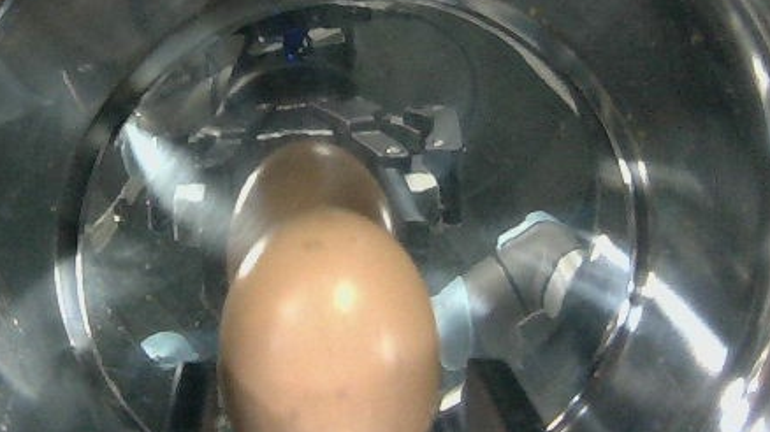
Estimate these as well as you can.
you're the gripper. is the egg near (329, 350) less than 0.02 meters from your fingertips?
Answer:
no
